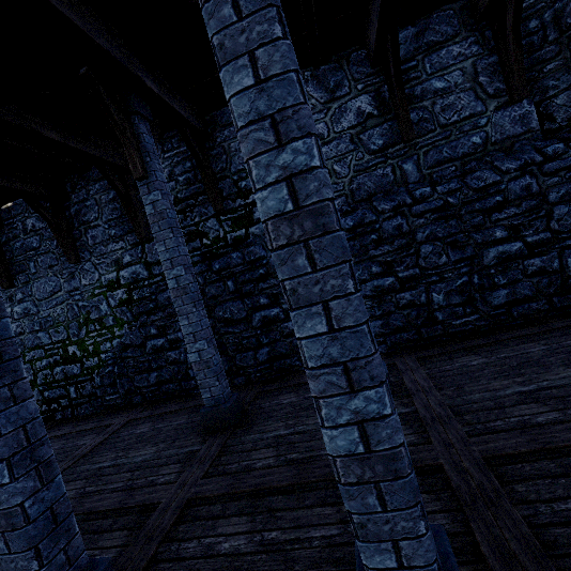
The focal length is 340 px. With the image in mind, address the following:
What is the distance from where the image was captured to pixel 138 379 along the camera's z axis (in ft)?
27.3

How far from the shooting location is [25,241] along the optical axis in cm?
874

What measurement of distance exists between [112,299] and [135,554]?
655 centimetres

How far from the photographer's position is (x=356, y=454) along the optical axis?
168 cm

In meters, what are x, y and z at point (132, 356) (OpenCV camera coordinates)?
(-3.89, 1.80, 8.40)

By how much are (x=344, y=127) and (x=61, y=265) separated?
768cm

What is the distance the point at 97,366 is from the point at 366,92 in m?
8.99

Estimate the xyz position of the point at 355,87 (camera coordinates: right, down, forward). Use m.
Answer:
(1.37, -3.94, 6.96)

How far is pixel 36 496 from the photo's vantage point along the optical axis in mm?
2229

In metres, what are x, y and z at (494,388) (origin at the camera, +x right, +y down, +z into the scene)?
(2.57, 1.28, 4.36)

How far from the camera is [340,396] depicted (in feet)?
5.50

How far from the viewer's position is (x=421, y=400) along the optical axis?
14.7 feet

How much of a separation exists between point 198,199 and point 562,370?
7098 mm

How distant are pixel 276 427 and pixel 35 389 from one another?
317 inches

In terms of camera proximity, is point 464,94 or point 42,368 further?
point 42,368

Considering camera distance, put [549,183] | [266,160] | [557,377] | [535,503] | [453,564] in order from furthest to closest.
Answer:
1. [549,183]
2. [557,377]
3. [535,503]
4. [453,564]
5. [266,160]

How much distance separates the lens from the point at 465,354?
5.71 meters

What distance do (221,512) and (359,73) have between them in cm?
768

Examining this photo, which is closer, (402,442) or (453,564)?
(402,442)

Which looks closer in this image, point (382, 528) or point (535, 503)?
point (382, 528)

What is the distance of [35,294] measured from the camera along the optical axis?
8831 mm

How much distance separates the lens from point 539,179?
6.29 m

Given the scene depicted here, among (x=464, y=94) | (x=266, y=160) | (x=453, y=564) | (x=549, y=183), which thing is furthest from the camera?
(x=464, y=94)
